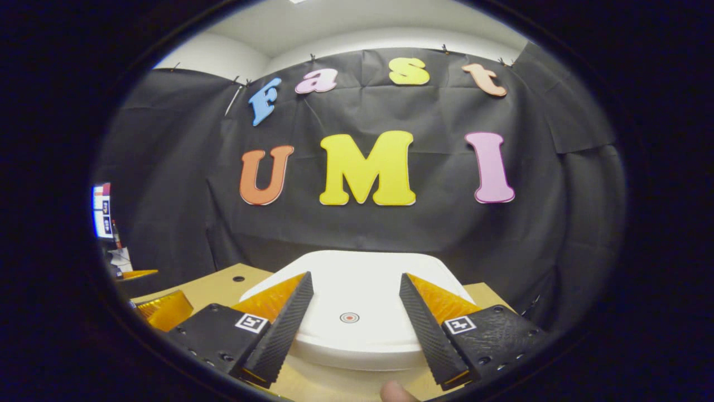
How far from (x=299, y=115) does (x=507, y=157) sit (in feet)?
3.00

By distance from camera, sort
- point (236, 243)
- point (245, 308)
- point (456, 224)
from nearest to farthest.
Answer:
point (245, 308) → point (456, 224) → point (236, 243)

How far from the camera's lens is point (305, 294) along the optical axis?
127mm

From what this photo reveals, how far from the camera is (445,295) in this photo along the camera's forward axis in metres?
0.10

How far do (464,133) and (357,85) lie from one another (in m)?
0.54

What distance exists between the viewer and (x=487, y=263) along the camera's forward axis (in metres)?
0.53

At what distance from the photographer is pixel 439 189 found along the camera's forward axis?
56.5 cm

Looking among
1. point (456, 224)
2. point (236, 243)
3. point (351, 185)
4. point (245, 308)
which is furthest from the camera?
point (236, 243)

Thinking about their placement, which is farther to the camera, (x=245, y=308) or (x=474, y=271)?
(x=474, y=271)

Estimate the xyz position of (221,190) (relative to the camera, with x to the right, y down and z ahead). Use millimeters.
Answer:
(-766, -109, 758)

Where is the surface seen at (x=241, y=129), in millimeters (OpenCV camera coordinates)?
(-692, -518, 770)

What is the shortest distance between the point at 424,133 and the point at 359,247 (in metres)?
0.54

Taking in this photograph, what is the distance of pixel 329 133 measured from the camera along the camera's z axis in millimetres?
663

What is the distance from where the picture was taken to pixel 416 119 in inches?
23.17

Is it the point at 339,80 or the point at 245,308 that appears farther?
the point at 339,80

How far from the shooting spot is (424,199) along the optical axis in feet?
1.91

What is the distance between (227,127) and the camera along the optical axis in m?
0.78

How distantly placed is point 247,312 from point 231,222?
910mm

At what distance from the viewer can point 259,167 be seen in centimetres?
73.2

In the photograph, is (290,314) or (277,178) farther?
(277,178)

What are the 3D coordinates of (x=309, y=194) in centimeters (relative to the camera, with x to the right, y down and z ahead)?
(-20.2, -5.8, 68.5)

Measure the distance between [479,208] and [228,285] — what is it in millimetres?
1019

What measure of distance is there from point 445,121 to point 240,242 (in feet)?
3.69
